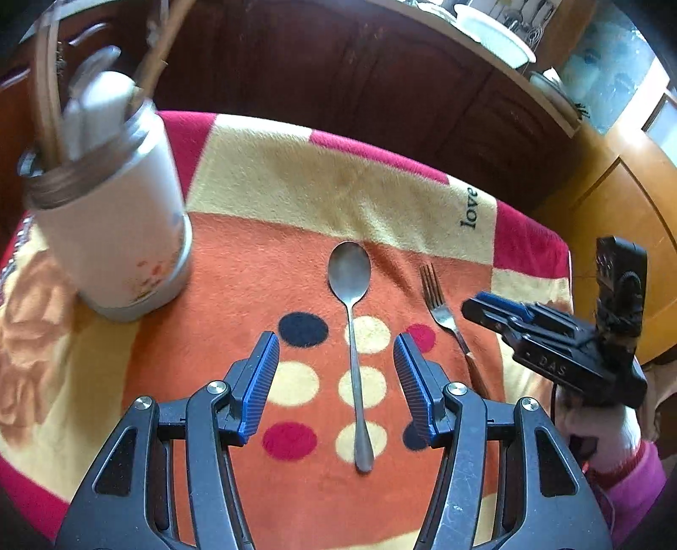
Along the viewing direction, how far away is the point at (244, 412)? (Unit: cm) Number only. 7.0
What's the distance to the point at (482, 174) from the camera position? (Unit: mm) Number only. 929
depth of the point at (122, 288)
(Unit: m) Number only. 0.117
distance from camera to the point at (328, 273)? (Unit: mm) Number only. 216
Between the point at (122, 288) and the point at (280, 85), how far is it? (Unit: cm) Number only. 86.5
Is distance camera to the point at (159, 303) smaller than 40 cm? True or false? true
